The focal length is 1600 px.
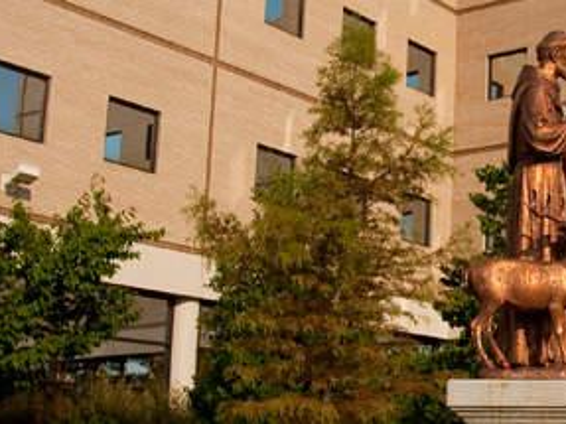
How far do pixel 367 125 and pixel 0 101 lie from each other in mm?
5735

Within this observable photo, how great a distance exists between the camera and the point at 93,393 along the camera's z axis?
75.0 ft

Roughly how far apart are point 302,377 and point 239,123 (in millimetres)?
7929

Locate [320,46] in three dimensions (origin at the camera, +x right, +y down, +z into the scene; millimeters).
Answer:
(708, -3017, 29412)

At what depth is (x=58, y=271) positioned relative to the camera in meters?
20.4

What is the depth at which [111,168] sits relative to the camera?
25.6 metres

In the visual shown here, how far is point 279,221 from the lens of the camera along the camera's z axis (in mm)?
20645

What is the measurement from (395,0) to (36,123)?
831 centimetres

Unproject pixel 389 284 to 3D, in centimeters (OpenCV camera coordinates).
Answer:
(150, 102, 2243)

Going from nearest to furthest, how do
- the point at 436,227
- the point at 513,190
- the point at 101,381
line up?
the point at 513,190, the point at 101,381, the point at 436,227

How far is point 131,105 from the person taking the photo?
2617 centimetres

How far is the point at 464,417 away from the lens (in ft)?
31.4

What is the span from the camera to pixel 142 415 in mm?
21968

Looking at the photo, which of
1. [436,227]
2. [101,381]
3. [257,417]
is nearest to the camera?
[257,417]

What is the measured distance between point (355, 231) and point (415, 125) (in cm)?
836

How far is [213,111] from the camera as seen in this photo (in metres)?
27.1

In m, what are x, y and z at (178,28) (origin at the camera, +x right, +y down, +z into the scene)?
(-1.67, -3.02, 26.90)

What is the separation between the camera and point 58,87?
2516 centimetres

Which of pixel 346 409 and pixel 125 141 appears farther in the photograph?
pixel 125 141

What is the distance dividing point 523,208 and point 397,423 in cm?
1012

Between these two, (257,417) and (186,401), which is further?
(186,401)

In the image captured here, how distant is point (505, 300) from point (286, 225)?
10747 millimetres

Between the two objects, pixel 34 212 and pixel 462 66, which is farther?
pixel 462 66
